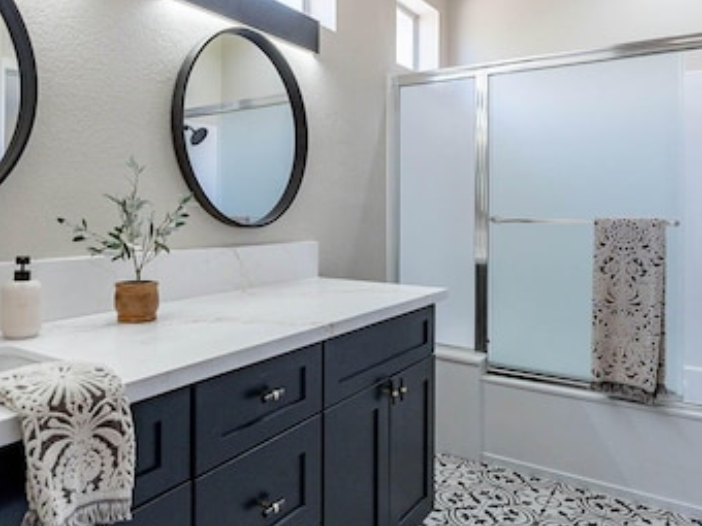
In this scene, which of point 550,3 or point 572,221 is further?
point 550,3

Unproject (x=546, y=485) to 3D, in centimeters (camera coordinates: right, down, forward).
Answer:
(80, 93, 276)

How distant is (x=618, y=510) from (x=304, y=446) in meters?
1.65

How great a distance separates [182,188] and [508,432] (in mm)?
1887

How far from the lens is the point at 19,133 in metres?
1.36

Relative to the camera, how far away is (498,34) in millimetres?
3696

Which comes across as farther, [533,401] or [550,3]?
[550,3]

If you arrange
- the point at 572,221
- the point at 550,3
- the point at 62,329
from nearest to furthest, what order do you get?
the point at 62,329 → the point at 572,221 → the point at 550,3

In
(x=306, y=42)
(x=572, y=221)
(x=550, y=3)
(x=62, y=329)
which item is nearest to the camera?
(x=62, y=329)

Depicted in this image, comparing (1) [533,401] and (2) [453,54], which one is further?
(2) [453,54]

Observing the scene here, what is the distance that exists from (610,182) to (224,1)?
1.84m

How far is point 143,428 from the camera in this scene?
1044 millimetres

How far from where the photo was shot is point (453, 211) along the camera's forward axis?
10.2 ft

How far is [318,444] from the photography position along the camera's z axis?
5.11 ft

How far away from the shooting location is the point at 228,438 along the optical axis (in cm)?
124

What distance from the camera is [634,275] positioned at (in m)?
2.67

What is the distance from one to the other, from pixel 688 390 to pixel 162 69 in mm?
2747

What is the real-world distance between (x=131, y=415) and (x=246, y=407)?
36cm

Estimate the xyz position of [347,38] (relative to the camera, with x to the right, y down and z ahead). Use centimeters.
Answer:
(-2, -105, 273)

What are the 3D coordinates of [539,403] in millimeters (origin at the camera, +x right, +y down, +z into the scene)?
(811, 601, 2828)

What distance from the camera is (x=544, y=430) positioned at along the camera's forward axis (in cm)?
282

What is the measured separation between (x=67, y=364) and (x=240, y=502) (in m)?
0.51

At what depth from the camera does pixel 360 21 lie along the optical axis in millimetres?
2823
